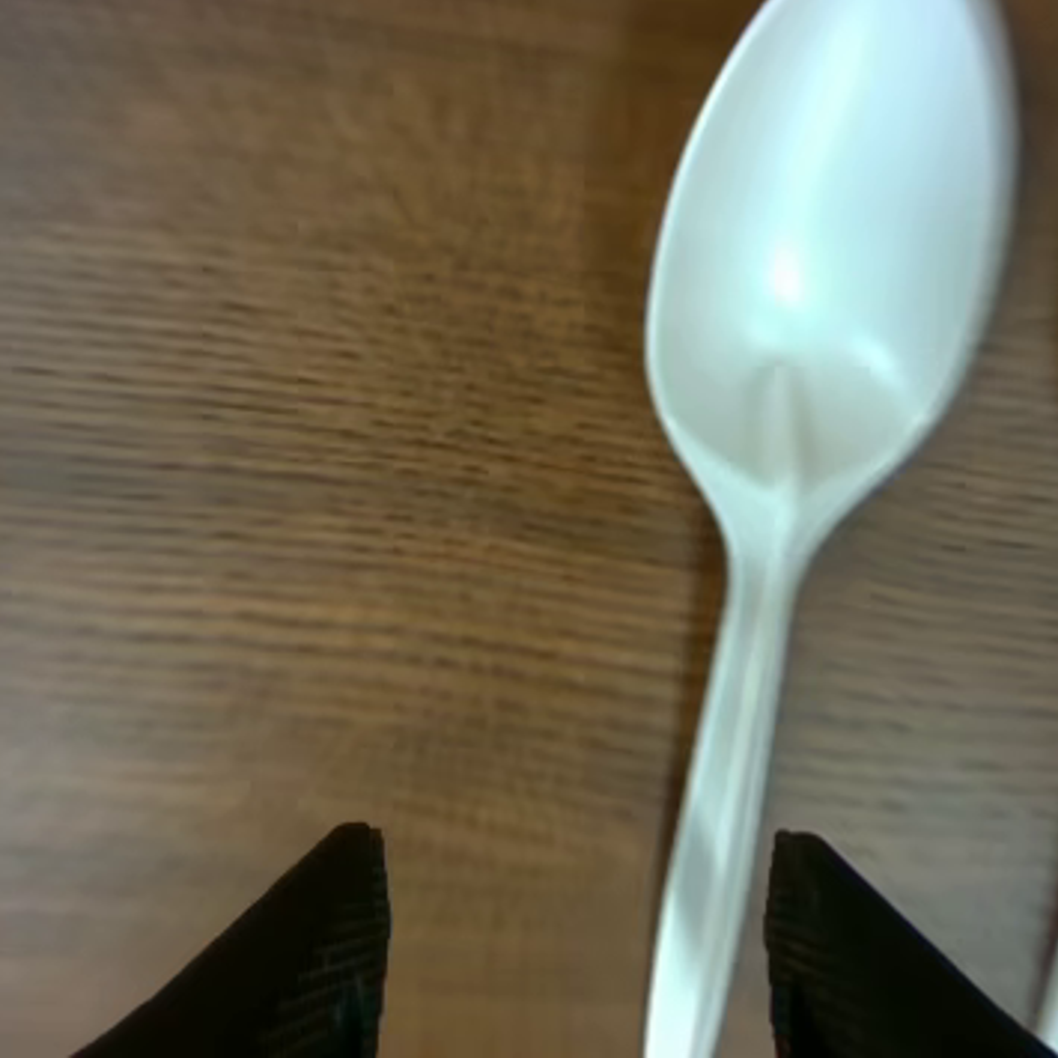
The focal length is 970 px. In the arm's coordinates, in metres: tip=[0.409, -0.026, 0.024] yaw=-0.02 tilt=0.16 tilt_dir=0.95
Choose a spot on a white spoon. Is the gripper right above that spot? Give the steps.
White spoon: at (832, 239)
Spot straight below the gripper: (551, 695)
Error right in the picture ~ 0.029 m
Error up in the picture ~ 0.060 m
Picture right, in the arm's axes = (cos(yaw), sin(yaw)) = (cos(-0.02), sin(-0.02)) = (1.000, -0.020)
Picture up, in the arm's axes = (-sin(yaw), cos(yaw)) = (0.020, 1.000)
Move = error right * picture right + error up * picture up = 0.029 * (1.000, -0.020) + 0.060 * (0.020, 1.000) = (0.030, 0.059) m
New position = tip + move = (0.409, -0.026) + (0.030, 0.059) = (0.439, 0.033) m
Length of the move = sqrt(0.030**2 + 0.059**2) = 0.066 m
Lined up (within 0.02 m)? 0.066 >= 0.02, so no
